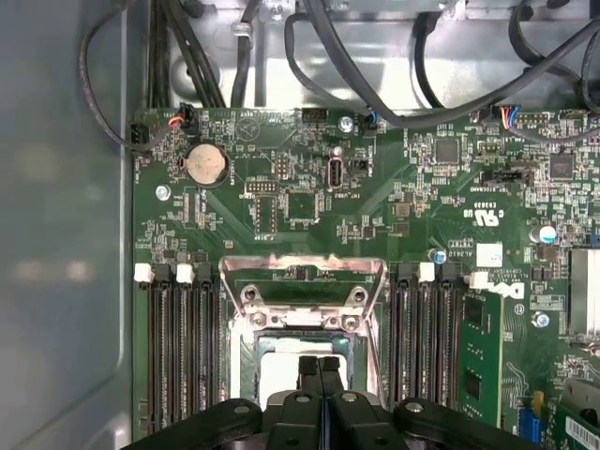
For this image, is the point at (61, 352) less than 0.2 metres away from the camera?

yep

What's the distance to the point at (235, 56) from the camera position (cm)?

20.8 centimetres

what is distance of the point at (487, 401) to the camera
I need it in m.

0.162 metres

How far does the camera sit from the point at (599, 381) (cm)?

18.7 centimetres

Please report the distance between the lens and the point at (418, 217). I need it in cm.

19.0 centimetres

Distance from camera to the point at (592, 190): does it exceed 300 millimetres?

nope

